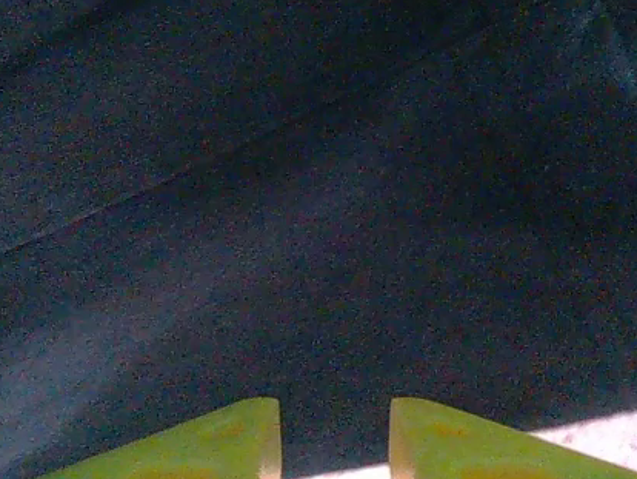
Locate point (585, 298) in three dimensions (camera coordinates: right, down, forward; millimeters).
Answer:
(52, 11, 116)

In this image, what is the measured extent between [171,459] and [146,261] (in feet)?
0.23

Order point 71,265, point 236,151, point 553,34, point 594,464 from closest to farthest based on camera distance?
point 594,464 → point 553,34 → point 236,151 → point 71,265

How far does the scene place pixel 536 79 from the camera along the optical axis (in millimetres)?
102

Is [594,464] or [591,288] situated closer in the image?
[594,464]

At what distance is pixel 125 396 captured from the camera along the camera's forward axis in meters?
0.15

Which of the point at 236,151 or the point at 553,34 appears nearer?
the point at 553,34

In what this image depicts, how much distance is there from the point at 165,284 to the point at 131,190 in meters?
0.02

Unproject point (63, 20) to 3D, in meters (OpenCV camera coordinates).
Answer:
(-0.049, -0.042, 0.113)

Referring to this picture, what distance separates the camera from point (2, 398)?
0.17 metres

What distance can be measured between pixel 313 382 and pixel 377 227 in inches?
1.66

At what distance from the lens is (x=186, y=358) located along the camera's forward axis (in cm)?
14.5

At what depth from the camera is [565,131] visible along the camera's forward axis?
0.10m

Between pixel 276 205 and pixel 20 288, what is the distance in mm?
70

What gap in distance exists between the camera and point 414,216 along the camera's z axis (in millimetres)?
118

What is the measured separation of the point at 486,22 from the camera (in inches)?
3.93

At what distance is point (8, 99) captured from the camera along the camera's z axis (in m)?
0.12

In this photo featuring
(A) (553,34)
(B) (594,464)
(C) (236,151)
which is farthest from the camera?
(C) (236,151)

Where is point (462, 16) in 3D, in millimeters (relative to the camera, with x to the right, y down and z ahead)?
(25, -38, 100)

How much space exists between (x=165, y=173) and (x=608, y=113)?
8.5 cm

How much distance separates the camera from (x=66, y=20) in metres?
0.11

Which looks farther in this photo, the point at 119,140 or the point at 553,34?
the point at 119,140

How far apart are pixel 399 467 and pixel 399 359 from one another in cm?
4.8
